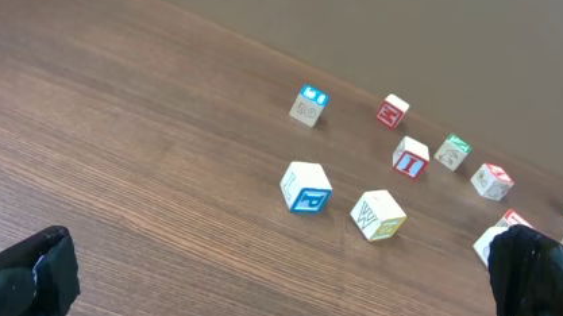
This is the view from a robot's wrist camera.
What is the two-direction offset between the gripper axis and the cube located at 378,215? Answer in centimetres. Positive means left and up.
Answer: (-7.2, -17.9)
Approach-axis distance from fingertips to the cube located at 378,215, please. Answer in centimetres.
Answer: 21.3
